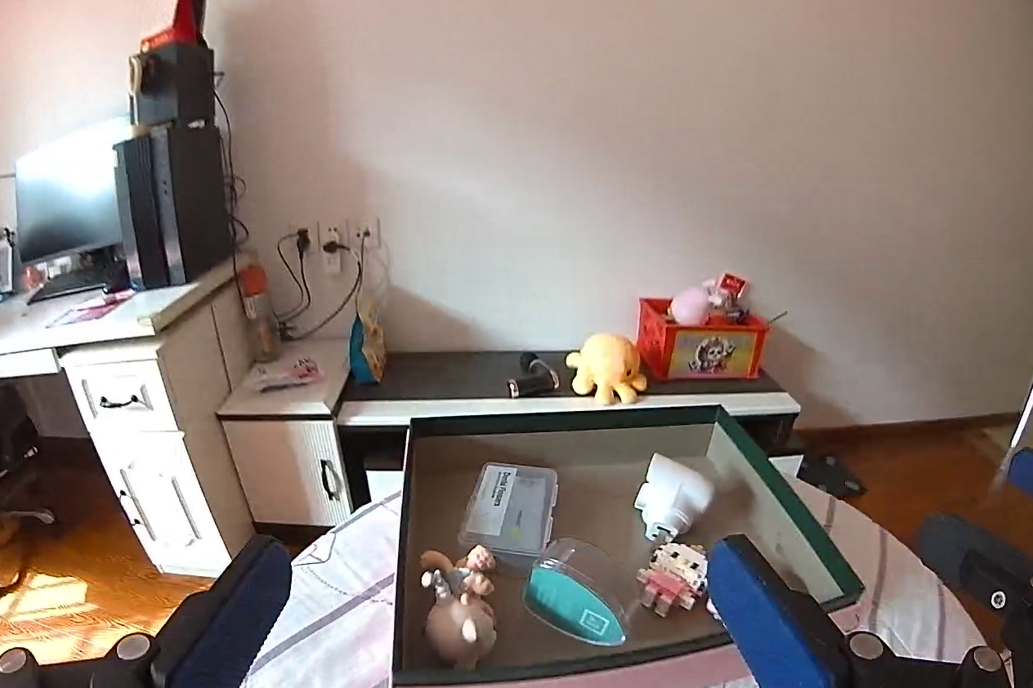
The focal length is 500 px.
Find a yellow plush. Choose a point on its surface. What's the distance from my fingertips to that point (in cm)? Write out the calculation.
Where the fingertips would meet: pixel (494, 524), depth ≈ 13.1 cm
Yellow plush: pixel (605, 367), depth ≈ 118.0 cm
Ahead = object depth - fingertip depth = 118.0 - 13.1 = 104.9 cm
Right of the fingertips ≈ 26.2 cm
Down from the fingertips ≈ -9.8 cm
Distance = √(ahead² + right² + down²) = √(104.9² + 26.2² + (-9.8)²) = 108.6 cm
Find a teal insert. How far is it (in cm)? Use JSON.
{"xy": [576, 596], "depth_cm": 26.7}
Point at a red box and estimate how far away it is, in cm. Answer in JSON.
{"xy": [703, 346], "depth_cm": 125.7}
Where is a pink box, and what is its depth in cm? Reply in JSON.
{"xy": [613, 685], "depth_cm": 22.5}
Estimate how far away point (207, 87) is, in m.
0.94
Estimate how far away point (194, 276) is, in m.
1.01
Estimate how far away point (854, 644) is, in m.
0.06
